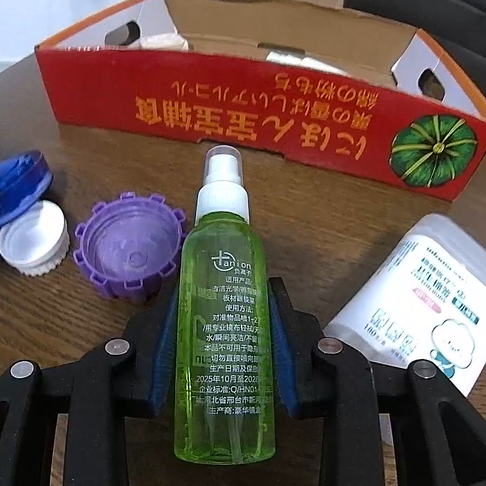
the purple gear-shaped lid @ (x=127, y=252) range from camera = 0.143 m
breadth of the green spray bottle @ (x=223, y=356) = 0.029 m
the green spray bottle @ (x=223, y=356)-the red cardboard box @ (x=366, y=119) closer to camera = the green spray bottle
real distance the green spray bottle @ (x=223, y=356) to the purple gear-shaped lid @ (x=127, y=252) = 0.075 m
